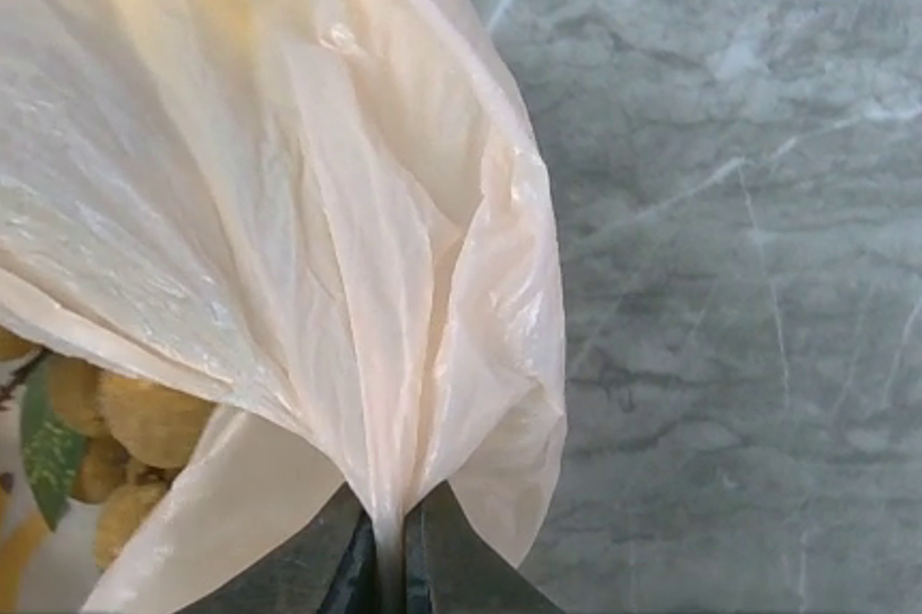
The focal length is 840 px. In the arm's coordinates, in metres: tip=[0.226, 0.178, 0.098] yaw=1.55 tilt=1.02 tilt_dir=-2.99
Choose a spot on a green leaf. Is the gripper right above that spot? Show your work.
Green leaf: pixel (52, 454)
Going straight down, the gripper lands at: (499, 477)
Offset right in the picture ≈ -0.118 m
Offset up in the picture ≈ 0.007 m
Picture right, in the arm's axes = (cos(yaw), sin(yaw)) = (cos(1.55), sin(1.55)) = (0.021, 1.000)
Picture up, in the arm's axes = (-sin(yaw), cos(yaw)) = (-1.000, 0.021)
Move = offset right · picture right + offset up · picture up = -0.118 · (0.021, 1.000) + 0.007 · (-1.000, 0.021) = (-0.009, -0.118) m
Target = tip + move = (0.226, 0.178) + (-0.009, -0.118) = (0.217, 0.060) m
Distance to move = √((-0.009)² + (-0.118)²) = 0.118 m
Lined up (within 0.02 m)? 0.118 ≥ 0.02, so no
